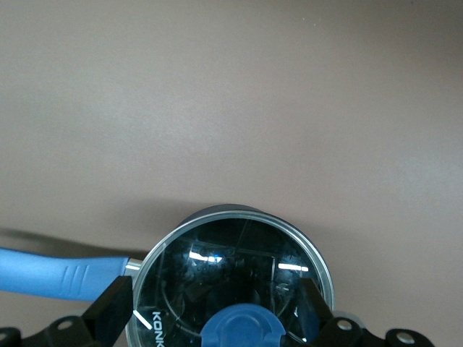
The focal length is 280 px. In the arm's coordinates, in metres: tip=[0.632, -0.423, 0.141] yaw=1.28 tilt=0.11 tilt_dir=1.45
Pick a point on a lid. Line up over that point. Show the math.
Lid: at (231, 278)
Where the gripper would land: (213, 253)
Offset right in the picture ≈ 0.013 m
Offset up in the picture ≈ -0.018 m
Picture right, in the arm's axes = (cos(yaw), sin(yaw)) = (cos(1.28), sin(1.28)) = (0.287, 0.958)
Picture up, in the arm's axes = (-sin(yaw), cos(yaw)) = (-0.958, 0.287)
Move = offset right · picture right + offset up · picture up = 0.013 · (0.287, 0.958) + (-0.018) · (-0.958, 0.287) = (0.021, 0.007) m
Goal = tip + move = (0.632, -0.423) + (0.021, 0.007) = (0.653, -0.416) m
Distance to move = √(0.021² + 0.007²) = 0.022 m
Lined up already (within 0.02 m)? 0.022 ≥ 0.02, so no
